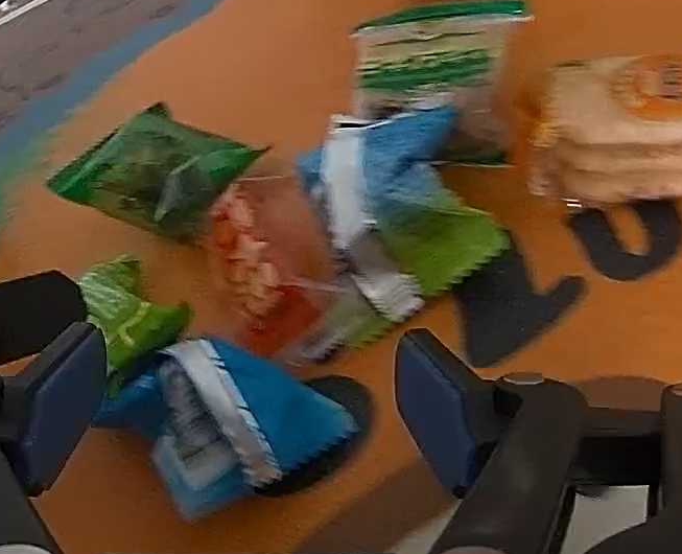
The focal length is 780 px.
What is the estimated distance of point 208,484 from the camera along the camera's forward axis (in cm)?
16.3

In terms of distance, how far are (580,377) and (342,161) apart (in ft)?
0.27

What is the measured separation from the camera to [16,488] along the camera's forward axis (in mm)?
68

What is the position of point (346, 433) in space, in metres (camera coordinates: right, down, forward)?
(0.002, 0.036, 0.179)

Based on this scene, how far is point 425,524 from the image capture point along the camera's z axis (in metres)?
0.16

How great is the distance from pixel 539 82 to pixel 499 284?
0.08 m

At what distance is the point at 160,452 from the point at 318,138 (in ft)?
0.44

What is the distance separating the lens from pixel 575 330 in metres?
0.18

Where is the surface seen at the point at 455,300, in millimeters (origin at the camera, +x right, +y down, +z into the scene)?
(29, 6, 197)

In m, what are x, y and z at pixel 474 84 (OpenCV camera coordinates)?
(0.039, -0.055, 0.219)

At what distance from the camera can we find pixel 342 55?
0.970 ft

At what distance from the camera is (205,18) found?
0.37 meters

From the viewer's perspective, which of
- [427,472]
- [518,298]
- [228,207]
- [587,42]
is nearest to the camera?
[427,472]

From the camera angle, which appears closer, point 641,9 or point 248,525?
point 248,525

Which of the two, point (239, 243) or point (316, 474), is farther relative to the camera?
point (239, 243)

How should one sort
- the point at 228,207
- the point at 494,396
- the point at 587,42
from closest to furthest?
1. the point at 494,396
2. the point at 228,207
3. the point at 587,42

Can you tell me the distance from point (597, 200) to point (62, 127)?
0.832 ft

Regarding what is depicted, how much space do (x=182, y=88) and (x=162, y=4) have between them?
0.348 feet

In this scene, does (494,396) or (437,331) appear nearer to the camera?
(494,396)

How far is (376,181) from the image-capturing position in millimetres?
191

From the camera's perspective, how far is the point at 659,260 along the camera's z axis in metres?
0.18

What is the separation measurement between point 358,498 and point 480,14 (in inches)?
6.24

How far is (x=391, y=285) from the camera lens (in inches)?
7.53
